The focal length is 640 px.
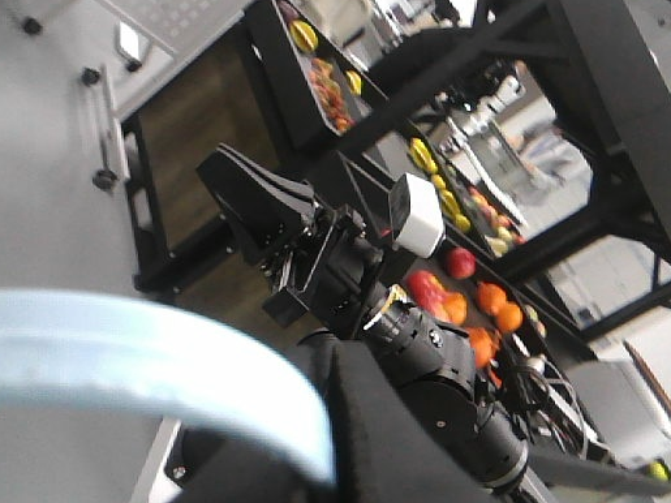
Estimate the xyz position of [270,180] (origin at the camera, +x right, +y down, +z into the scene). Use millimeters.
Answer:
(-46, -51, 456)

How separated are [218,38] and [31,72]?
0.601m

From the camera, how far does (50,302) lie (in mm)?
70

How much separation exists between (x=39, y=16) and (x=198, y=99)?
73.1 cm

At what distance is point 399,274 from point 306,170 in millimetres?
1218

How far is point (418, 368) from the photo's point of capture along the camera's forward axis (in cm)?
45.2

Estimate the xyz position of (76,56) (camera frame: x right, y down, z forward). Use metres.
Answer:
(-0.942, -0.709, 2.314)

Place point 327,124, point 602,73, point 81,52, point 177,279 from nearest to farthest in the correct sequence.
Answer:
point 602,73
point 327,124
point 177,279
point 81,52

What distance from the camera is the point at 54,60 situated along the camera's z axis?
2.172m

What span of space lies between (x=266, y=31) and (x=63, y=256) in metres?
0.860

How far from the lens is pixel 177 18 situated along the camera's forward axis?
1900 mm

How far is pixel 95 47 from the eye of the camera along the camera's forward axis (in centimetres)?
246.7

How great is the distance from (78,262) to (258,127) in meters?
0.616

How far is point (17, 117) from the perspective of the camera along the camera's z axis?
1854 mm

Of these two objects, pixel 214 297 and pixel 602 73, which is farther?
pixel 214 297

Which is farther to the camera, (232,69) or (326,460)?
(232,69)

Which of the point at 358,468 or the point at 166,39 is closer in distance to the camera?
the point at 358,468

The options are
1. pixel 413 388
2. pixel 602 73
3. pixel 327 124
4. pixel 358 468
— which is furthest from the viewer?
pixel 327 124

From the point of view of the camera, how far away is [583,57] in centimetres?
136.5

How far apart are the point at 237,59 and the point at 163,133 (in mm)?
353

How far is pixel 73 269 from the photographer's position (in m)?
1.697

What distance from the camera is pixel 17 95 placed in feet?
6.262

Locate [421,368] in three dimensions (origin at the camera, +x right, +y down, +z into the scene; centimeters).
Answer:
(6.0, 8.1, 45.2)
